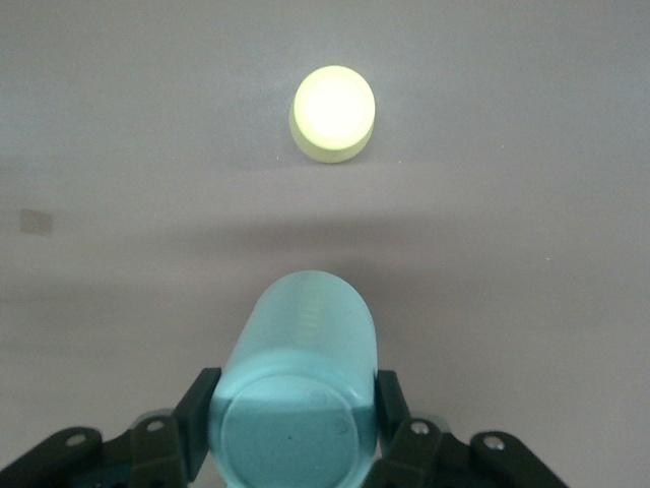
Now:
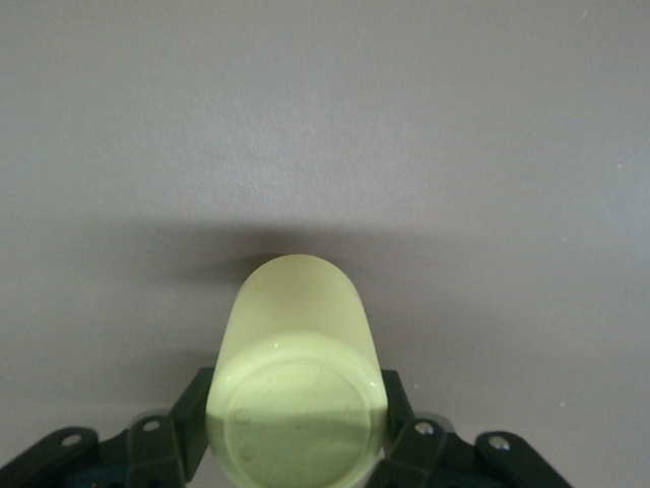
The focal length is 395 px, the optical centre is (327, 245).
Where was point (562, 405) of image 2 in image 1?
[500, 144]
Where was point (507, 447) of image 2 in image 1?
on the gripper
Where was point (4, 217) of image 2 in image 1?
[154, 61]
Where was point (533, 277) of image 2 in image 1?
[471, 57]
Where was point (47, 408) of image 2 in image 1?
[191, 171]
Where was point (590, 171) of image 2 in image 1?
out of view
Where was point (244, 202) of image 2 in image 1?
[284, 32]
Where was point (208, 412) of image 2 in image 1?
moved
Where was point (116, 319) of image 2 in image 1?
[221, 114]
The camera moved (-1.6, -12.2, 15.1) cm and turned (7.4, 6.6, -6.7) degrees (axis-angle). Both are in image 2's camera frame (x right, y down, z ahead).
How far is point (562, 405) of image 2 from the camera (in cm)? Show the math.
Match in image 1: (500, 144)
Lens distortion: small
With the camera's turn undone = (500, 144) rotated by (-7.4, -6.6, 6.7) degrees = (452, 217)
Disparity in y = 217 − 405 = -188 px
Pixels from centre = 217 − 245 = -28 px
Depth = (focal length × move down − pixels from centre × move ahead) / disparity = (395 × (-12.2) − (-28) × 15.1) / (-188) = (-4819 − (-422.8)) / (-188) = -4396.2 / (-188) = 23.4 cm
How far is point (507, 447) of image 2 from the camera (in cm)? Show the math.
Match in image 1: it moves with the camera, so can't triangulate
Depth ≈ 10.2 cm
